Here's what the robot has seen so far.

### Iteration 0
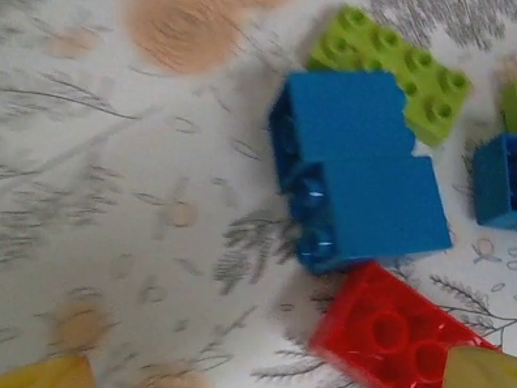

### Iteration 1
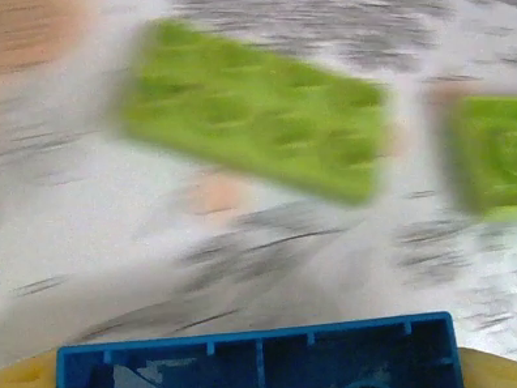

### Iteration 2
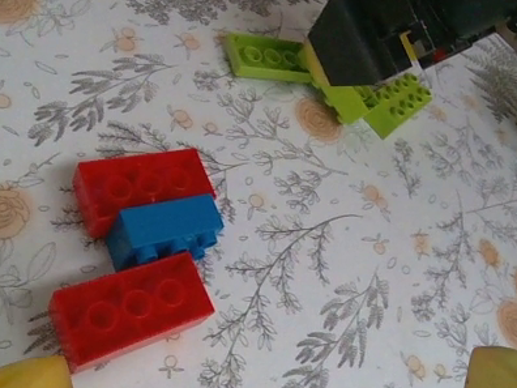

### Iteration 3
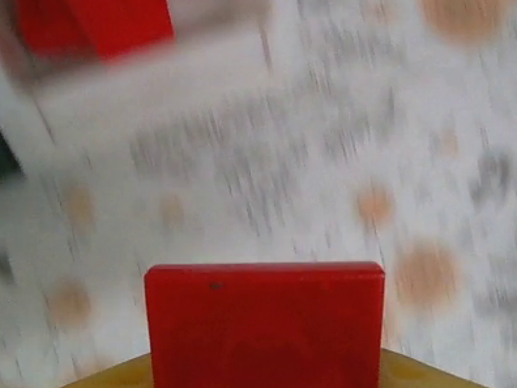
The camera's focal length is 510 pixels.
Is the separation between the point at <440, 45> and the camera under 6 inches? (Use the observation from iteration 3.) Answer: no
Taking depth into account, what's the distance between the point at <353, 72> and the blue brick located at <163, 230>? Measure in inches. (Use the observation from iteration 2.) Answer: approximately 6.2 inches
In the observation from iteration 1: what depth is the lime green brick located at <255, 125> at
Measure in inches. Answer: approximately 4.7 inches
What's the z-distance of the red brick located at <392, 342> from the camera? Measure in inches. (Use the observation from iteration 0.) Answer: approximately 6.2 inches
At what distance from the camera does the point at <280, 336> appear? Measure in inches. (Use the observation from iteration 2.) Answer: approximately 10.5 inches
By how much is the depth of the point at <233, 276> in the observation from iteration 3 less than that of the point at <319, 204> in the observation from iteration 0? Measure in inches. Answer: 3.7 inches
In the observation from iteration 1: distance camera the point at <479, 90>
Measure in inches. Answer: approximately 5.9 inches
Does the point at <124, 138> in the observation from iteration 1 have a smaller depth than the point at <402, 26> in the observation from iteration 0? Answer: yes
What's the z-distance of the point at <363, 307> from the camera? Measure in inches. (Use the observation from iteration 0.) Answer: approximately 6.2 inches
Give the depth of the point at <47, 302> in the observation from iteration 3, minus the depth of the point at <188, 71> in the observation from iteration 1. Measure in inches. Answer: 3.6 inches
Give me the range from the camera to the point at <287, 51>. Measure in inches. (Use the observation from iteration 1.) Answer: approximately 5.6 inches
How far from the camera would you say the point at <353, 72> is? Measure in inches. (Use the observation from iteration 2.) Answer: approximately 12.2 inches
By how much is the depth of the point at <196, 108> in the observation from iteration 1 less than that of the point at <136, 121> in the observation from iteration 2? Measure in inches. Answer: 6.9 inches
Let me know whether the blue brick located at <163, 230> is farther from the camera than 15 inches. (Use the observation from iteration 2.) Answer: no
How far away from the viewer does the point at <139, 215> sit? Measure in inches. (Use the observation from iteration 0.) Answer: approximately 6.8 inches
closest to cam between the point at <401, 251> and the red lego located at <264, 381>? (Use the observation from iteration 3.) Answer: the red lego located at <264, 381>
